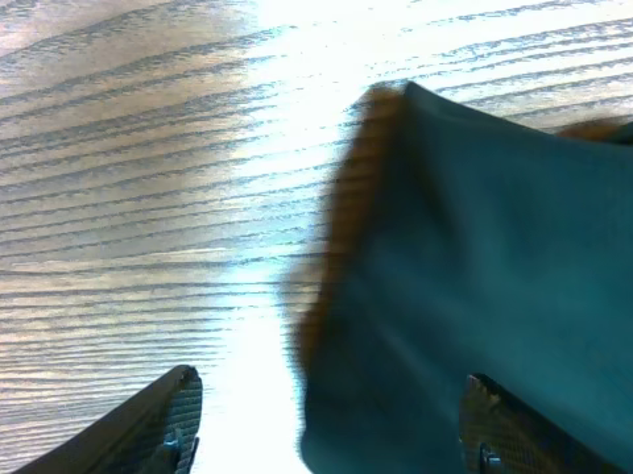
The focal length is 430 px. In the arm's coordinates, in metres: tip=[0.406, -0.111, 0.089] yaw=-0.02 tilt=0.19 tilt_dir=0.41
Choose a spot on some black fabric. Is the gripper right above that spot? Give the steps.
Black fabric: at (550, 271)
Where the gripper would land: (294, 235)
Error right in the image ≈ 0.112 m
Error up in the image ≈ -0.017 m
Image right, in the arm's axes = (cos(yaw), sin(yaw)) = (cos(-0.02), sin(-0.02)) = (1.000, -0.020)
Image up, in the arm's axes = (-sin(yaw), cos(yaw)) = (0.020, 1.000)
Move = error right * image right + error up * image up = 0.112 * (1.000, -0.020) + (-0.017) * (0.020, 1.000) = (0.112, -0.019) m
New position = tip + move = (0.406, -0.111) + (0.112, -0.019) = (0.518, -0.130) m
Length of the move = sqrt(0.112^2 + (-0.019)^2) = 0.114 m
Lined up (within 0.02 m)? 0.114 >= 0.02, so no
